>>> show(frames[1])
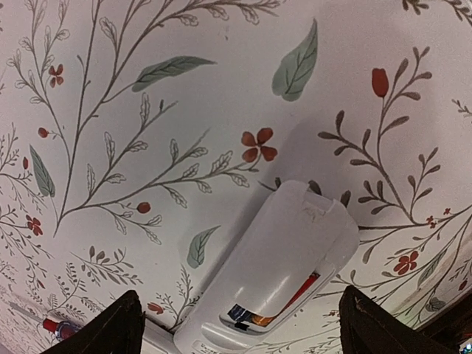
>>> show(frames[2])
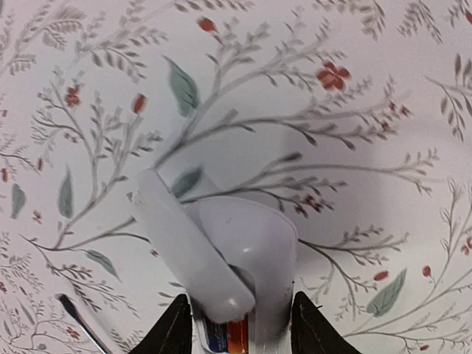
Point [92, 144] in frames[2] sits 12.0 cm from the camera.
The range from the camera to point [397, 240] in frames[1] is 10.5 cm.
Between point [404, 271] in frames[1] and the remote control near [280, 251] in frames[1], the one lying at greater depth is point [404, 271] in frames[1].
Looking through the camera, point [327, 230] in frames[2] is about 11.1 cm away.
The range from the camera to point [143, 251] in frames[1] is 12.6 cm.
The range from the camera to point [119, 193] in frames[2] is 12.2 cm.
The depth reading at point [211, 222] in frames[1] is 11.3 cm.
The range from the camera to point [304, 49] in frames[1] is 8.0 cm.
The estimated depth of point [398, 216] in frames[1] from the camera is 10.0 cm.
